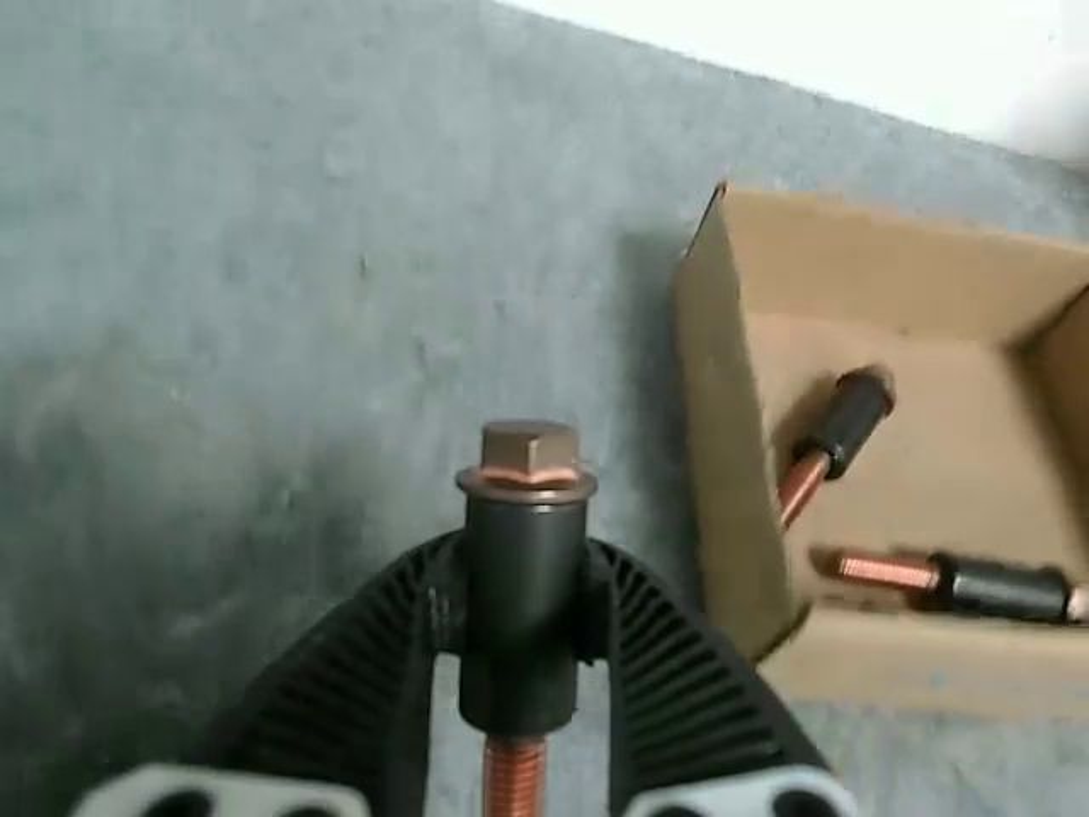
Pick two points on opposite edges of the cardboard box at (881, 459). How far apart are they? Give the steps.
Real span ≈ 15.7 cm
Edges: (881, 215), (881, 703)
Span in the image = 703 - 215 = 488 px
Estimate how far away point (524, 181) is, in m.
0.328
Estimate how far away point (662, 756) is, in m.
0.081
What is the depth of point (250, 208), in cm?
28.1
